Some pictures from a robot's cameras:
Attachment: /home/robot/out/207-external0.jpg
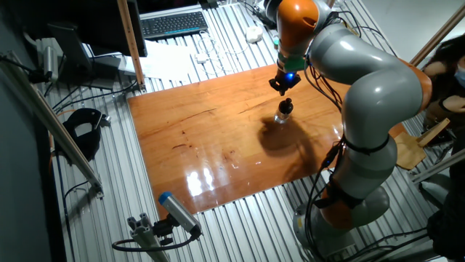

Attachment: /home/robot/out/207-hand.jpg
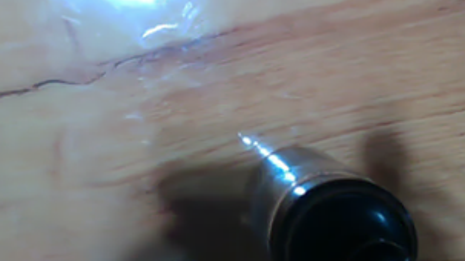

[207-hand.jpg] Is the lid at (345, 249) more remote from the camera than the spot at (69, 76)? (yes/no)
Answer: No
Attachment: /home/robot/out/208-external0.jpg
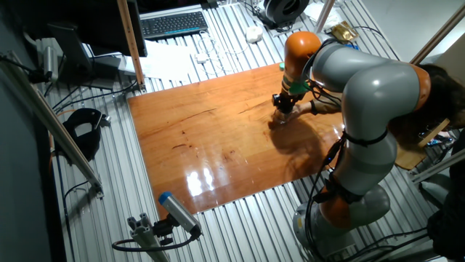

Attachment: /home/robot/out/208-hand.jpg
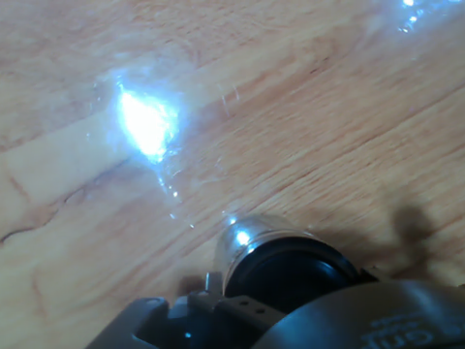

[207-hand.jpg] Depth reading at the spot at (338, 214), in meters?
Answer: Approx. 0.310m
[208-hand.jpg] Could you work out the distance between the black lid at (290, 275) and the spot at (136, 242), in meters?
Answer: Approx. 0.144m
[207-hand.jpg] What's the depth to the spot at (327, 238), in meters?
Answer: Approx. 0.306m
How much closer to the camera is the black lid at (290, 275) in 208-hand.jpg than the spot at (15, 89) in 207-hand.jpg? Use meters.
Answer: 0.216m
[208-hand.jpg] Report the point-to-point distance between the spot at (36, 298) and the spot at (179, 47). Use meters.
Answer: Approx. 0.195m
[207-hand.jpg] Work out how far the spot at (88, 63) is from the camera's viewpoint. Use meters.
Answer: Approx. 0.406m
